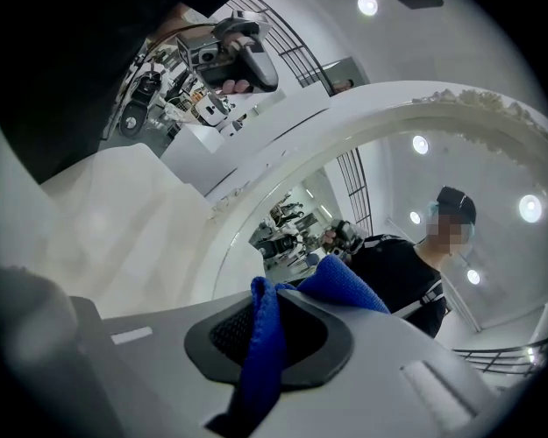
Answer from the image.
measured depth of pixel column 224, row 146 = 1.050 meters
3D dist pixel column 240, row 147 to pixel column 360, row 137 = 1.049 meters
straight-line distance pixel column 269, row 184 to the cloth at column 343, row 281 = 0.255 meters
